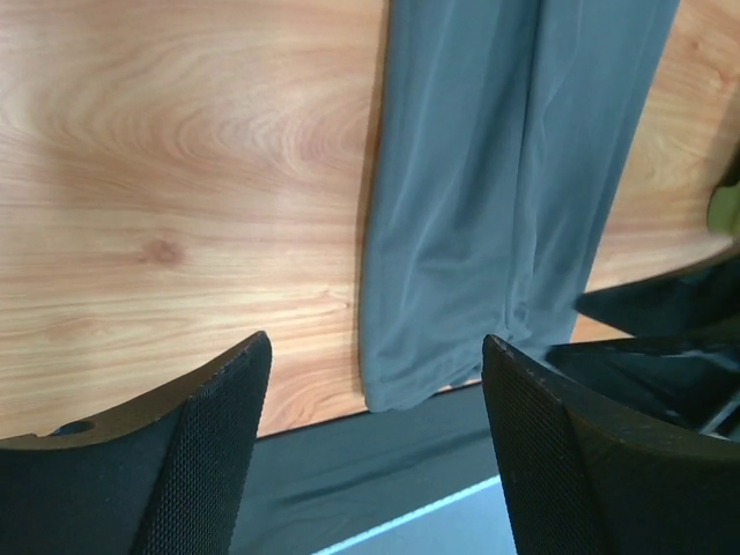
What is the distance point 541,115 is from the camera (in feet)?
0.860

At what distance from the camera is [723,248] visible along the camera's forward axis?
49.0 cm

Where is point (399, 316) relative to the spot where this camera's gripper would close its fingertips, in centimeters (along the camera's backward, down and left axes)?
(-11.7, 0.0, -1.4)

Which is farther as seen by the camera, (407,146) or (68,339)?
(407,146)

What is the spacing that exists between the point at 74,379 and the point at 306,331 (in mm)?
106

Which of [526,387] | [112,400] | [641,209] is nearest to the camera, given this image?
[526,387]

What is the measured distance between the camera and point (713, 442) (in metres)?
0.063

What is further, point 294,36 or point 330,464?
point 330,464

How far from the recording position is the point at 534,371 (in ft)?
0.351

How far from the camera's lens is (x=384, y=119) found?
21.2 centimetres

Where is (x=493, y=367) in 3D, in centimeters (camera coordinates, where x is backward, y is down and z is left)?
(-12.9, 2.5, -3.3)

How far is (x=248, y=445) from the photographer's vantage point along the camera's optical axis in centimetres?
11.9

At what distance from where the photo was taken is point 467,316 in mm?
297

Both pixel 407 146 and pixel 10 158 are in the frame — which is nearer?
pixel 10 158

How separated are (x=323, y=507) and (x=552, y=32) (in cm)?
32.2

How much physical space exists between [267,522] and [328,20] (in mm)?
283

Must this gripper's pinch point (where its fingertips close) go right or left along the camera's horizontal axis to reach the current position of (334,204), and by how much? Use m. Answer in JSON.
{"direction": "left", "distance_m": 0.020}

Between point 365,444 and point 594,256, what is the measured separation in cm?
22.2

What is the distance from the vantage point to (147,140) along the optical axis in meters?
0.166

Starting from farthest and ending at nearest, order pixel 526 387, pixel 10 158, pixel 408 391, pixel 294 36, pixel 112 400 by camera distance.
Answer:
pixel 408 391, pixel 112 400, pixel 294 36, pixel 10 158, pixel 526 387

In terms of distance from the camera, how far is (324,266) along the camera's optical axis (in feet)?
0.758

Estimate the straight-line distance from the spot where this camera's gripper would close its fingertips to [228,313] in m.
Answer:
0.096

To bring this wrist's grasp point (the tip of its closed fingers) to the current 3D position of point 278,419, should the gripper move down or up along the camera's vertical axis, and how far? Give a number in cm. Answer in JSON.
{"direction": "down", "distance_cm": 5.9}

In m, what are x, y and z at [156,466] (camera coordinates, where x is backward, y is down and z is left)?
(-0.071, 0.029, 0.035)

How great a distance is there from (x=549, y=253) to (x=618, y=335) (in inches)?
6.93

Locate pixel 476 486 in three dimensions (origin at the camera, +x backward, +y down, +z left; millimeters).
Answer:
(-413, 189, -91)

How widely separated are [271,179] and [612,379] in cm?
20.0
